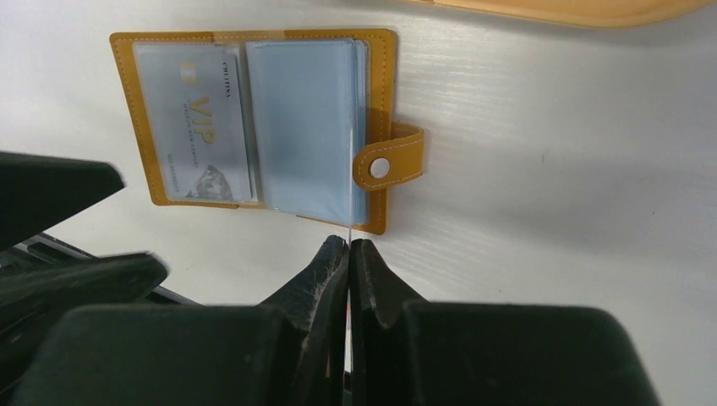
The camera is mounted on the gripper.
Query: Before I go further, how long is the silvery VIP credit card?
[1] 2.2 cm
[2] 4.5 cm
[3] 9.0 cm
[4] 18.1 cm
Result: [3] 9.0 cm
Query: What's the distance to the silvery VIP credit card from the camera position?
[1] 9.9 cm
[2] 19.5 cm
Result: [2] 19.5 cm
